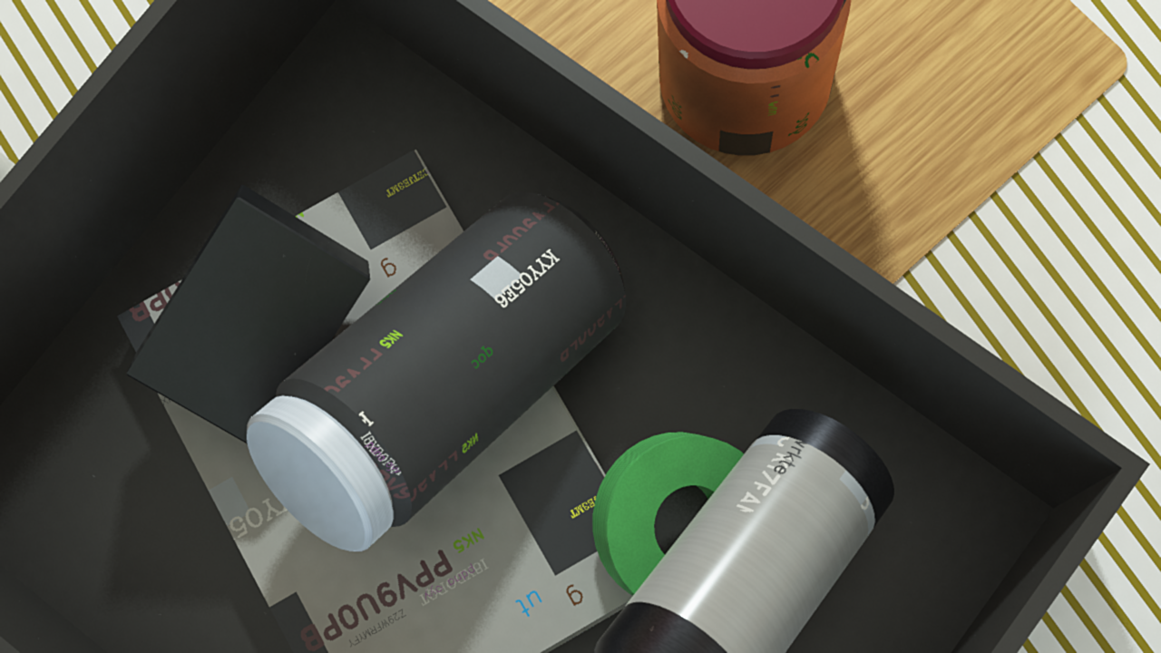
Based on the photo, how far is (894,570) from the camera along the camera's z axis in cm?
73.2

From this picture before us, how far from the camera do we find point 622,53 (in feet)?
2.60

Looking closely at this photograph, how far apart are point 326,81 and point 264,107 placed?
0.100ft

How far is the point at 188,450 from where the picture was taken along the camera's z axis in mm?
738

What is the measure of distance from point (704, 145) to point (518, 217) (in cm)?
11.5

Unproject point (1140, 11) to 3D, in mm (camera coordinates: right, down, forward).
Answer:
(248, -140, 785)

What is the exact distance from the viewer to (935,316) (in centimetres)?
63.6

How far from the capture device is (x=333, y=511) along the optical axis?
0.66m

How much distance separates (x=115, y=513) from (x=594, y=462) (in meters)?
0.21

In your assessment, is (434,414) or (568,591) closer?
(434,414)

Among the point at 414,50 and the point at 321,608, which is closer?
the point at 321,608

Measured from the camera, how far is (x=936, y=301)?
2.498ft

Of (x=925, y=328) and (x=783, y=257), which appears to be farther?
(x=783, y=257)

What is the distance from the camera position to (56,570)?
2.466 ft

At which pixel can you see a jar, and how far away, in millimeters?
(437, 370), 658 millimeters

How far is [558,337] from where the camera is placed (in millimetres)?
692

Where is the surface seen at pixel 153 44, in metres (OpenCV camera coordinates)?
(-0.165, -0.109, 0.686)

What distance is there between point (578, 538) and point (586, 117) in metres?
0.17
